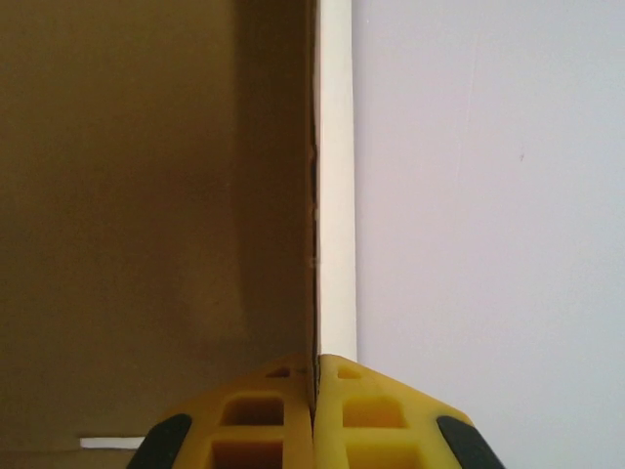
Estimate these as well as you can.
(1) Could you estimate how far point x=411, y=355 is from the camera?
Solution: 53.8 centimeters.
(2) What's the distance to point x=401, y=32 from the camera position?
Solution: 38.3 centimeters.
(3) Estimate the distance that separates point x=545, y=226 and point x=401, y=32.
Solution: 25.0 centimeters.
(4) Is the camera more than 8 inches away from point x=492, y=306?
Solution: Yes.
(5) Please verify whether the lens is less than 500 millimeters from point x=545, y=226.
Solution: Yes.
